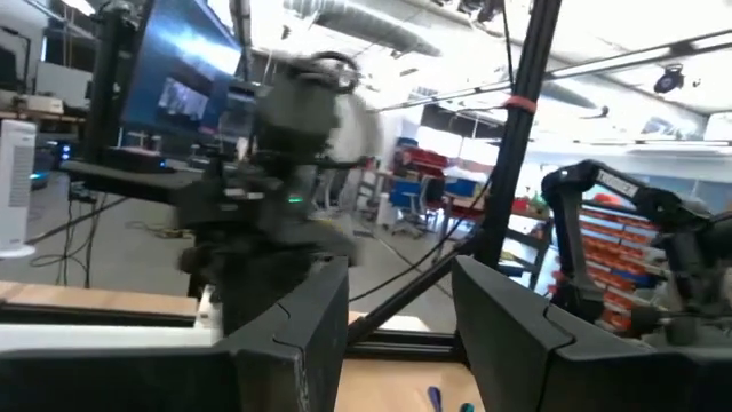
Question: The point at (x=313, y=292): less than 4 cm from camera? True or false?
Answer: false

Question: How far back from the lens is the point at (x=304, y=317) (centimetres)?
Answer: about 6.7 cm

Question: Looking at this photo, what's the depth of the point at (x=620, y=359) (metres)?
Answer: about 0.045 m

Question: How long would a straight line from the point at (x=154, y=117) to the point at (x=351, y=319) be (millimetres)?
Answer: about 815 mm

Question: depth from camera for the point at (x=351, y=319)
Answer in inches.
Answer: about 25.0 in

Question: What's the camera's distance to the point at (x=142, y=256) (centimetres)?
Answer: about 282.7 cm

